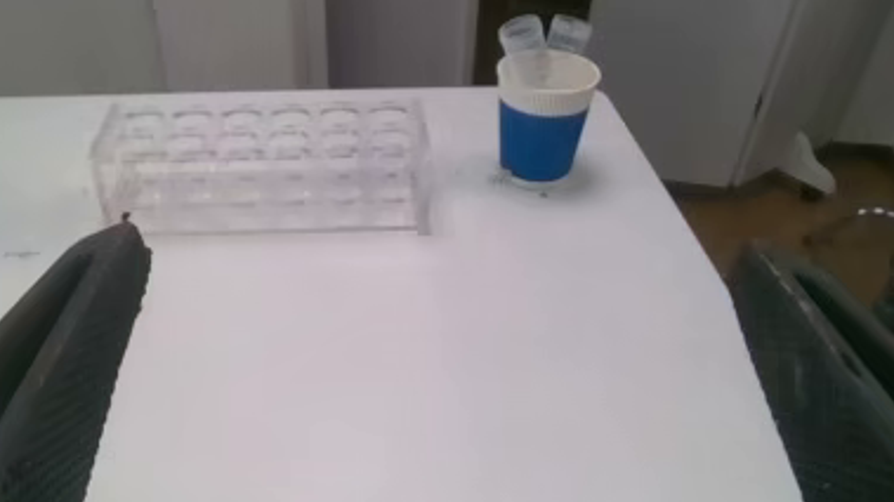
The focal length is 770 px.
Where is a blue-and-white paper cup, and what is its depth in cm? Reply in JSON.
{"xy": [550, 78], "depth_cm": 58.4}
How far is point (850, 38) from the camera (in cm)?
168.4
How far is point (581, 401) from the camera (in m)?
0.45
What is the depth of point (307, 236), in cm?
56.7
